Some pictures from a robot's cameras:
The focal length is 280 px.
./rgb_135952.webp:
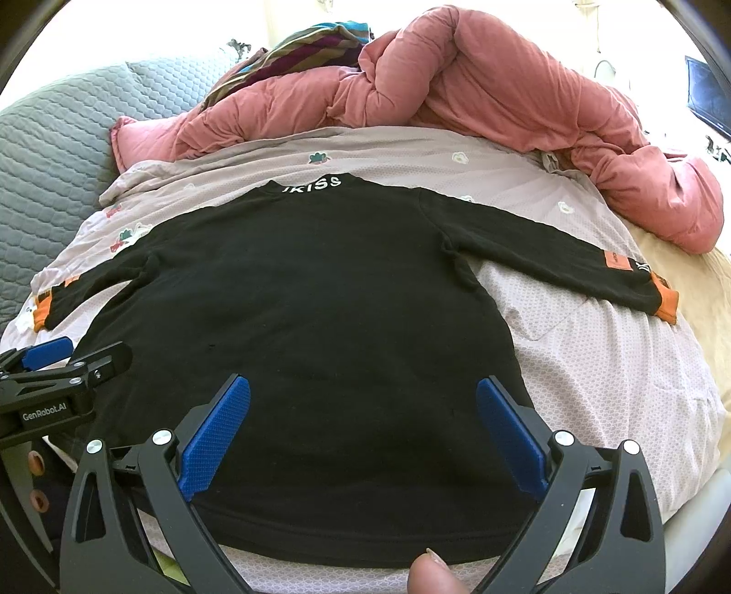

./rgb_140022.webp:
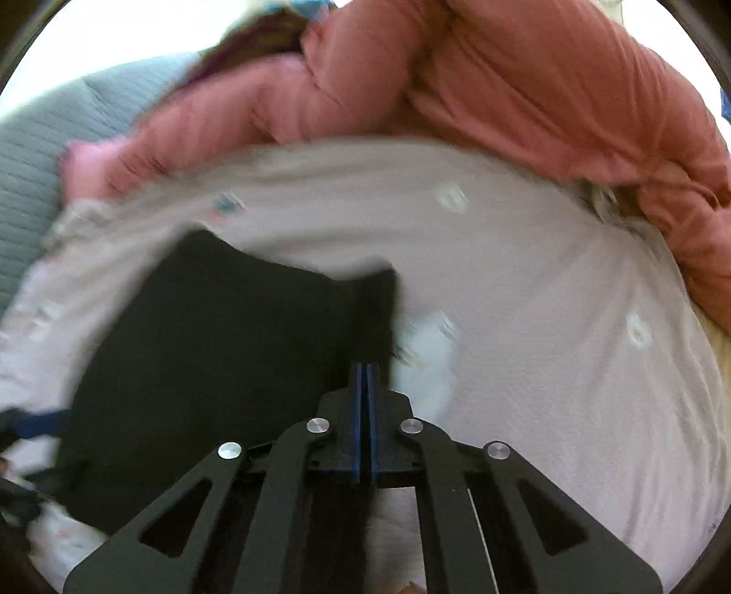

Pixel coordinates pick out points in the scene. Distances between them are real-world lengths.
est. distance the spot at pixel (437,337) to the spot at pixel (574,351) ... 10.1 centimetres
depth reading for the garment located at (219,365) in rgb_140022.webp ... 13.9 centimetres
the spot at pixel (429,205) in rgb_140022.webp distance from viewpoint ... 28.4 centimetres
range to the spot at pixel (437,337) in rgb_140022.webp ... 18.1 centimetres
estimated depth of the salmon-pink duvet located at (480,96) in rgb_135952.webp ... 46.0 centimetres
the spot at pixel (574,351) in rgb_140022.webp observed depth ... 15.1 centimetres
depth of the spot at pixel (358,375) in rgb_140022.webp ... 11.2 centimetres
